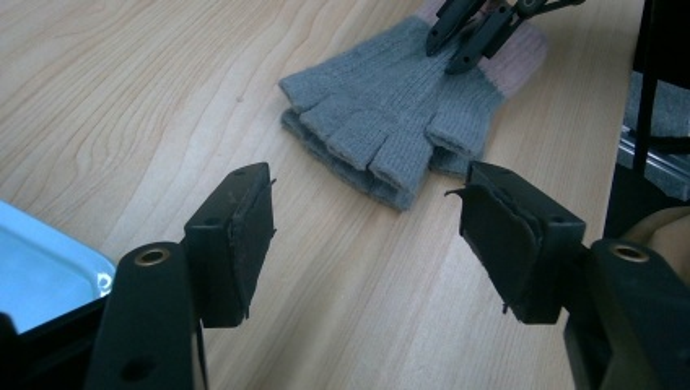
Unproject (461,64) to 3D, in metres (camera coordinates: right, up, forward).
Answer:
(0.067, 0.074, 0.199)

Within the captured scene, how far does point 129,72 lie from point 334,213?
6.09 inches

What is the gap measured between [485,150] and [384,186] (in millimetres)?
78

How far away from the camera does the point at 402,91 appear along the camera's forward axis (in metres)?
0.207

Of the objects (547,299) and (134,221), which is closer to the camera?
(547,299)

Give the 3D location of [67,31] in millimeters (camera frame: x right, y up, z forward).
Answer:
(-175, 103, 222)

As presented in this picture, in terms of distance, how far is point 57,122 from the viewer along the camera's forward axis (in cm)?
19.4

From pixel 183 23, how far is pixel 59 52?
7.5 centimetres

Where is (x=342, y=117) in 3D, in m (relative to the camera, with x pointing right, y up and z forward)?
(0.000, 0.042, 0.195)

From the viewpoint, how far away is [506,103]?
0.809 feet

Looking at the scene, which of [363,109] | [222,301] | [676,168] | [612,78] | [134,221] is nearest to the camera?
[222,301]

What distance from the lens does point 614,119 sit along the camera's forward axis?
255 mm

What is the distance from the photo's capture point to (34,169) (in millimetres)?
181

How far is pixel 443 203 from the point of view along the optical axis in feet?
0.673

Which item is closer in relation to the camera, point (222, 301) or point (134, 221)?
point (222, 301)

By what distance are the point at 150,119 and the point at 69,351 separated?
171 mm

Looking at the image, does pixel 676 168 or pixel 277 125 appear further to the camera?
pixel 676 168

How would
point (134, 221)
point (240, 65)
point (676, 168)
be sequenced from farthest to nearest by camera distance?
point (676, 168)
point (240, 65)
point (134, 221)

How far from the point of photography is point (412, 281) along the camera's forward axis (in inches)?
7.20

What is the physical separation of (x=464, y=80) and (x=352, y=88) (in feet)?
0.228

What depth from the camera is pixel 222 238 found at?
7.2 centimetres

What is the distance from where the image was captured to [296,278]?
175 mm

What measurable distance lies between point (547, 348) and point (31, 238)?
0.706 ft
